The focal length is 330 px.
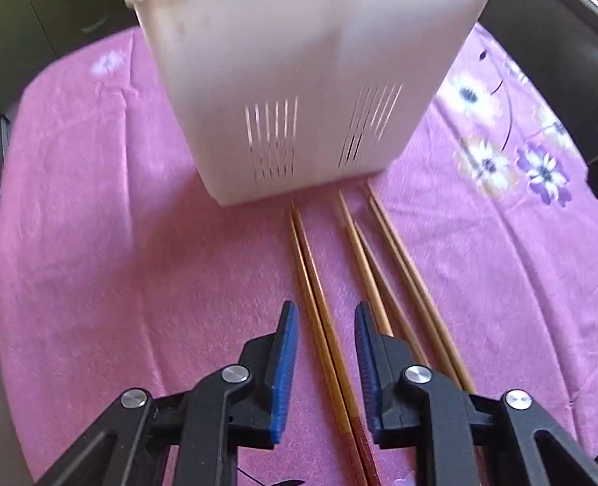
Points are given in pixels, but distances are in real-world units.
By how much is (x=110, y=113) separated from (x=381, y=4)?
0.839ft

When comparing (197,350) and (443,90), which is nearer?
(197,350)

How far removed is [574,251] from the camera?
22.0cm

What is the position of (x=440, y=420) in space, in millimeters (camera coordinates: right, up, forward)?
(30, -39, 60)

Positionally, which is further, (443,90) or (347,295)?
(443,90)

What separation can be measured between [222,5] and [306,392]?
0.19 meters

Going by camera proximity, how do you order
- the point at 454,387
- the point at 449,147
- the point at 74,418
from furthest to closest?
the point at 449,147 > the point at 74,418 > the point at 454,387

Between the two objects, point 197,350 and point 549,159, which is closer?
point 197,350

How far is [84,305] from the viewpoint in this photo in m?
0.19

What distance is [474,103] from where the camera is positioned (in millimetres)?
268

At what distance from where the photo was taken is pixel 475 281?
0.21m

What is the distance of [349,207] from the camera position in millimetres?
224

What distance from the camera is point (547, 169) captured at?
0.25 metres

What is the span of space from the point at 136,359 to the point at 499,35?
820mm

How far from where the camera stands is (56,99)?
0.840ft

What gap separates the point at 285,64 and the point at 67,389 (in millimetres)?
237

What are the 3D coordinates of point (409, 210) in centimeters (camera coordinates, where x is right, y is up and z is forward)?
(7.8, 2.3, 22.5)

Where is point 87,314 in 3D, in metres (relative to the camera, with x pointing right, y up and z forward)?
(-0.146, -0.050, 0.190)

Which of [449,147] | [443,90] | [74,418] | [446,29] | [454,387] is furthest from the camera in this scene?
[443,90]

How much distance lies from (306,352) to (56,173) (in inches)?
9.89

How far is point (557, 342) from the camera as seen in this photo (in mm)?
193

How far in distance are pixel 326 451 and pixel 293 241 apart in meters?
0.14

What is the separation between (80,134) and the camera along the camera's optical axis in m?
0.24
